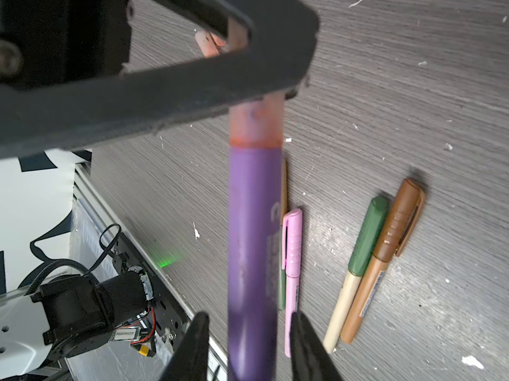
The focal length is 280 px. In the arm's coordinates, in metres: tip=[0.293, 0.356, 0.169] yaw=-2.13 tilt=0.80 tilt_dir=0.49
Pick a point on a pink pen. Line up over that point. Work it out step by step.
Pink pen: at (293, 219)
Going straight down, the gripper lands at: (392, 225)
Error right in the picture ≈ -0.079 m
Error up in the picture ≈ -0.011 m (as if seen from straight overhead; perspective puts the point's pixel above the landing spot)
Picture right, in the arm's axes = (cos(yaw), sin(yaw)) = (cos(-2.13), sin(-2.13)) = (-0.531, -0.848)
Picture up, in the arm's axes = (-sin(yaw), cos(yaw)) = (0.848, -0.531)
Move = error right · picture right + error up · picture up = -0.079 · (-0.531, -0.848) + (-0.011) · (0.848, -0.531) = (0.033, 0.073) m
New position = tip + move = (0.293, 0.356) + (0.033, 0.073) = (0.326, 0.429) m
Distance to move = √(0.033² + 0.073²) = 0.080 m
Lined up to begin with (within 0.02 m)? 0.080 ≥ 0.02, so no
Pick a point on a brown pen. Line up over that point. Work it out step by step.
Brown pen: at (409, 204)
Going straight down, the gripper lands at: (392, 225)
Error right in the picture ≈ 0.010 m
Error up in the picture ≈ 0.016 m
Picture right, in the arm's axes = (cos(yaw), sin(yaw)) = (cos(-2.13), sin(-2.13)) = (-0.531, -0.848)
Picture up, in the arm's axes = (-sin(yaw), cos(yaw)) = (0.848, -0.531)
Move = error right · picture right + error up · picture up = 0.010 · (-0.531, -0.848) + 0.016 · (0.848, -0.531) = (0.008, -0.017) m
New position = tip + move = (0.293, 0.356) + (0.008, -0.017) = (0.301, 0.339) m
Distance to move = √(0.008² + (-0.017)²) = 0.019 m
Lined up to begin with (within 0.02 m)? 0.019 < 0.02, so yes
